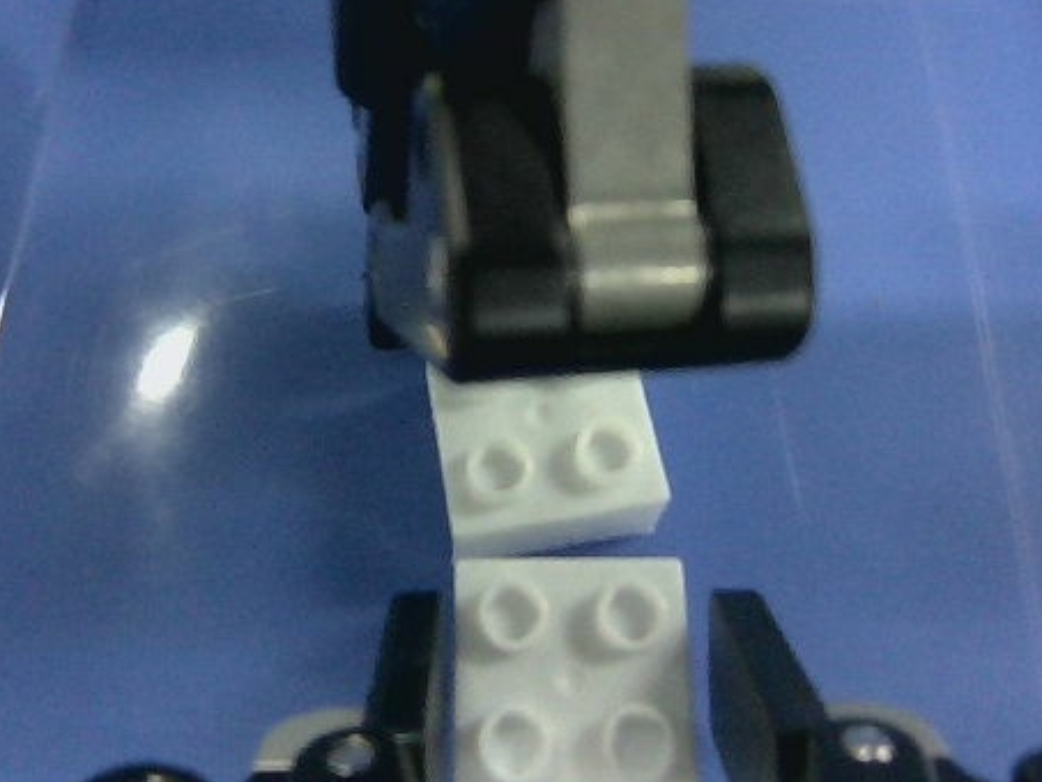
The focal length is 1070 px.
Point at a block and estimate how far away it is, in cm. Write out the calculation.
Position in the image: (571, 647)
Opposite edges: (456, 686), (688, 686)
Size in pixels = 688 − 456 = 232 px
Actual size ≈ 3.0 cm
Distance = focal length × actual size / size in pixels = 1070 × 3.0 / 232 = 13.8 cm
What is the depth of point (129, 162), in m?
0.202
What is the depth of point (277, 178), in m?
0.201
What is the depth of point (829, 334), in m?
0.189
